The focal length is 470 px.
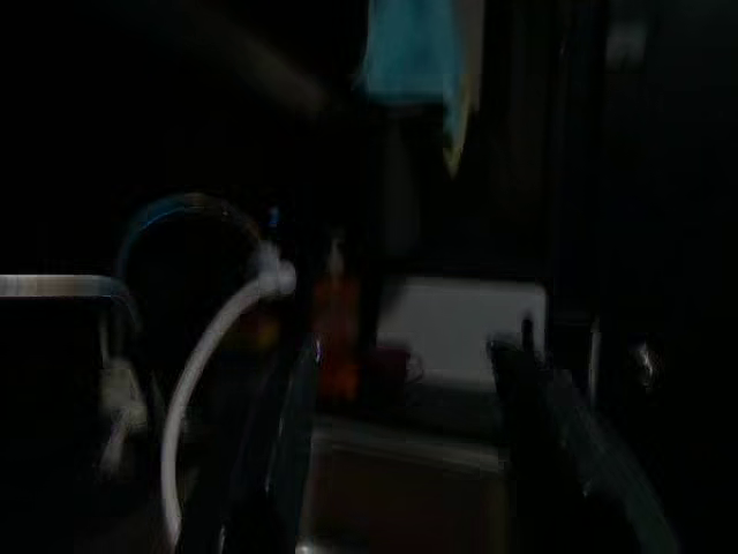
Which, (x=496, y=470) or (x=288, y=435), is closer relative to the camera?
(x=288, y=435)

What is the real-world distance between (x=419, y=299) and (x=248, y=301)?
18.03 inches

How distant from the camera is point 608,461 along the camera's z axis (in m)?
0.068

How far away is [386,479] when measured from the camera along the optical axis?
0.629m

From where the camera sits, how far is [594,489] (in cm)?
6.5

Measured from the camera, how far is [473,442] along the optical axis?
2.049 ft

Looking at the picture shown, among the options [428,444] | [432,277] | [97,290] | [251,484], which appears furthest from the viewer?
[432,277]

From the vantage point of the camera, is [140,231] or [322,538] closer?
[140,231]

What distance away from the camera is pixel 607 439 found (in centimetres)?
7.2

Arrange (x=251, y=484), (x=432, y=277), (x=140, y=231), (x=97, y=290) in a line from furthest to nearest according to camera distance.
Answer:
(x=432, y=277) → (x=140, y=231) → (x=97, y=290) → (x=251, y=484)

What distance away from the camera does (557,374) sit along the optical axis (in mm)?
85

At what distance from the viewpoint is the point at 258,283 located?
1.603ft

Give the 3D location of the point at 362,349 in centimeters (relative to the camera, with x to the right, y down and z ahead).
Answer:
(-1.7, 13.1, 80.8)

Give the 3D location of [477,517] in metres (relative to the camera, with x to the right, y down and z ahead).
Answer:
(0.134, 0.312, 0.593)

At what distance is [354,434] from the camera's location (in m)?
0.658

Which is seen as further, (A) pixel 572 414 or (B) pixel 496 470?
(B) pixel 496 470

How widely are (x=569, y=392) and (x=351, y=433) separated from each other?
618mm

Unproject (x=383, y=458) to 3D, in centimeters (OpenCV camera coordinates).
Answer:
(1.4, 25.1, 63.1)

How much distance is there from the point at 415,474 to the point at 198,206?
1.430 ft

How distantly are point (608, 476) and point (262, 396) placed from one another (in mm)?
54

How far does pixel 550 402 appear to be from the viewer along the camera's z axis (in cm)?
7.9

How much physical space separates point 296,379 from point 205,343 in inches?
14.33

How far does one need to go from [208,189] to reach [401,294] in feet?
1.455
